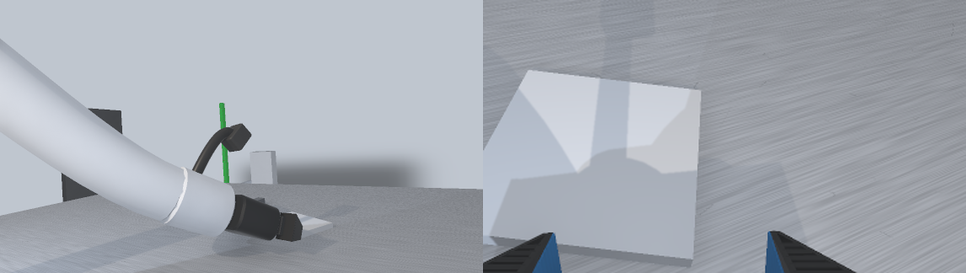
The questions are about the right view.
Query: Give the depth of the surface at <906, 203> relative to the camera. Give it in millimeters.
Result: 192
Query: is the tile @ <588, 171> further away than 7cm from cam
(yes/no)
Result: Yes.
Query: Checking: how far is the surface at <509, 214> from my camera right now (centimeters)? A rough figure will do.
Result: 14
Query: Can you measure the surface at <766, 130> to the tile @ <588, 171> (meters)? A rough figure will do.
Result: 0.10
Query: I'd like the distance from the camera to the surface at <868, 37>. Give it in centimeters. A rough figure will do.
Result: 29
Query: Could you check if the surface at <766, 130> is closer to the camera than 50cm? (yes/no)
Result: Yes.
